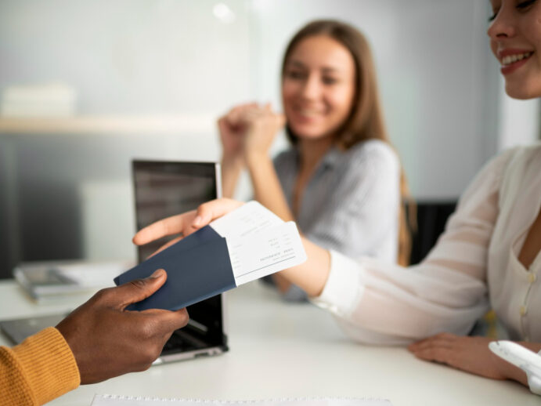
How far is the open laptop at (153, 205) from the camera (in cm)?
102.0
